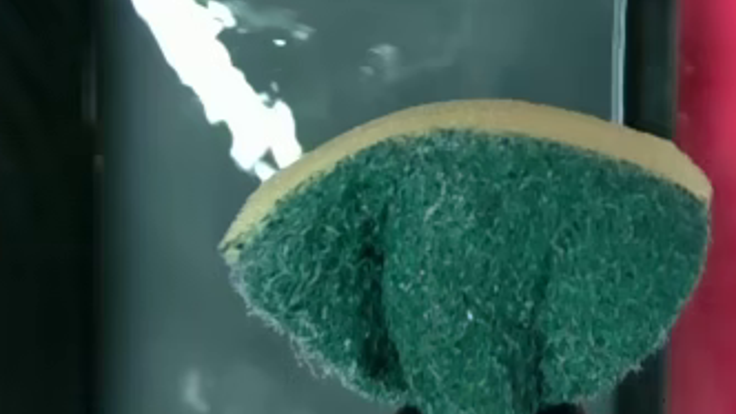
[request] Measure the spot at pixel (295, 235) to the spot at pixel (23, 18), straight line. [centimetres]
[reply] Around 17 cm.
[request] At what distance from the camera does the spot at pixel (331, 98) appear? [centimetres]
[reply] Close to 23 cm.
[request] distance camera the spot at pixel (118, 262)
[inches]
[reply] 10 in or so.
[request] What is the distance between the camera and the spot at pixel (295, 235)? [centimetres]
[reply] It's roughly 8 cm from the lens.
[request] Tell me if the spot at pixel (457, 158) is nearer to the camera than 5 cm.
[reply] No.
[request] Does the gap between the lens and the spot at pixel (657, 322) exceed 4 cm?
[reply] Yes.
